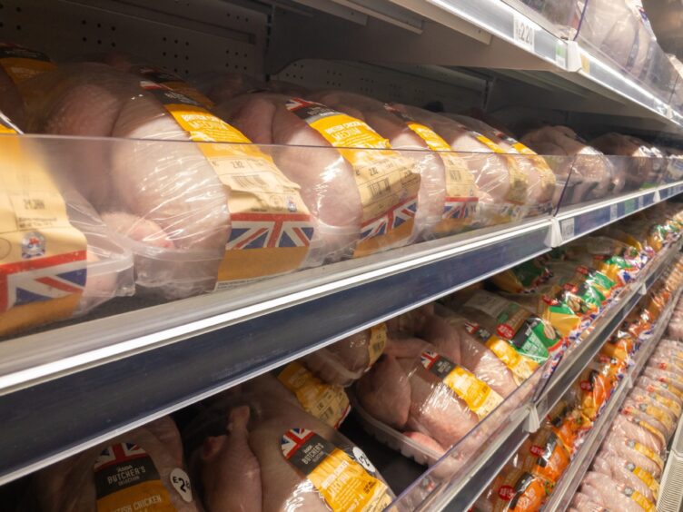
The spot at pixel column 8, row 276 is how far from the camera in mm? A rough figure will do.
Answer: 380 mm
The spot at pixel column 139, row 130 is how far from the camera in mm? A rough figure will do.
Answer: 530 mm
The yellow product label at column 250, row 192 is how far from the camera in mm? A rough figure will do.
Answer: 508 mm
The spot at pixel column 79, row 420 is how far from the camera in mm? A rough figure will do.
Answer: 394 mm
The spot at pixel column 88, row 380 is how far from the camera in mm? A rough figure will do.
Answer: 395 mm
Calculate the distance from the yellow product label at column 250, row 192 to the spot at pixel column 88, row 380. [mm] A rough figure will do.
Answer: 182 mm
